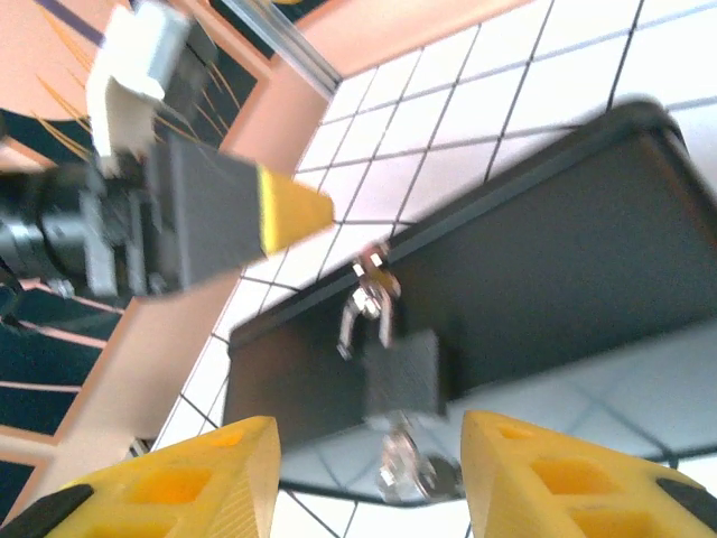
Question: Give me the range from the camera to the padlock located at (400,376). Use a full sentence.
Answer: The camera is separated from the padlock located at (400,376) by 15.3 cm.

Question: Give me the range from the camera to pixel (589,52). Use a full sentence.
Answer: The camera is separated from pixel (589,52) by 41.9 cm.

Question: Give me the range from the camera to pixel (501,192). Use a full sentence.
Answer: The camera is separated from pixel (501,192) by 17.0 cm.

Question: Give me the range from the camera to pixel (128,503). Use a full sentence.
Answer: The camera is separated from pixel (128,503) by 6.1 cm.

